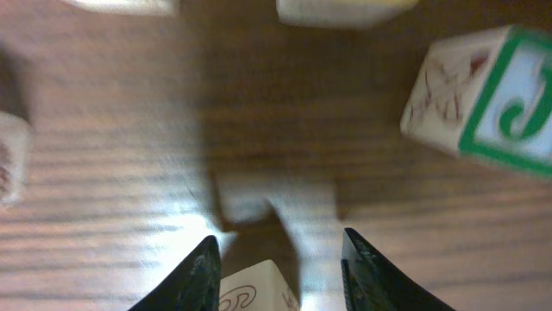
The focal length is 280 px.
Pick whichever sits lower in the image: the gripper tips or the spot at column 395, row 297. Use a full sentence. In the image, the spot at column 395, row 297 appears lower than the gripper tips.
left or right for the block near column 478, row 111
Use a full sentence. The side of the gripper that the block near column 478, row 111 is on is the right.
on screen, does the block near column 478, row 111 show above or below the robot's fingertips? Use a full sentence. The block near column 478, row 111 appears above the robot's fingertips in the photo.
